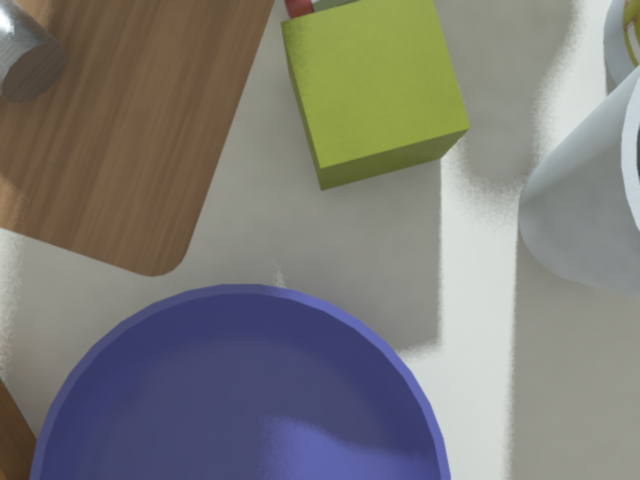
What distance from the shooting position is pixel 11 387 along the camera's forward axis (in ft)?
0.728

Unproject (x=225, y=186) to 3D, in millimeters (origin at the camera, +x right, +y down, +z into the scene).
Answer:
(-34, -19, 227)

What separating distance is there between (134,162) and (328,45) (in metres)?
0.087

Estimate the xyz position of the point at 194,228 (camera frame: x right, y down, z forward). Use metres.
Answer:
(-0.045, -0.004, 0.225)

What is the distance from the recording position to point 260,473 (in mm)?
216

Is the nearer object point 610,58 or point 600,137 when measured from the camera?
point 600,137

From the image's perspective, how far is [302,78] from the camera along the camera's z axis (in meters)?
0.183

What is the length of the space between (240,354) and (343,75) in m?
0.099

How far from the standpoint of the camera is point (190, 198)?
0.226m

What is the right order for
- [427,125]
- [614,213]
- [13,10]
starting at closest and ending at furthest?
[614,213] → [427,125] → [13,10]

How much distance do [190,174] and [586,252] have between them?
0.135m

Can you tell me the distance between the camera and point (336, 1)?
8.85 inches

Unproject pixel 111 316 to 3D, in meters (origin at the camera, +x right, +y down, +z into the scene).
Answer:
(-0.074, 0.027, 0.224)

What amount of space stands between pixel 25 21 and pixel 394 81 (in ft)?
0.413

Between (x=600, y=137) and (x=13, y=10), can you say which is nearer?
(x=600, y=137)

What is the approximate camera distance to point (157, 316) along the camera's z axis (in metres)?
0.195

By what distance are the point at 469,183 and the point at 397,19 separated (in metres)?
0.069

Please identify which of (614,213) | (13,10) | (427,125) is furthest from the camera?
(13,10)

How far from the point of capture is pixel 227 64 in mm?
229

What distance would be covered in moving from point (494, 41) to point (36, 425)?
21.4 cm

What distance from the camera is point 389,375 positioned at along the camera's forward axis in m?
0.198

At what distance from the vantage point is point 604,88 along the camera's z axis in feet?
0.749

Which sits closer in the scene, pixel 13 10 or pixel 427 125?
pixel 427 125
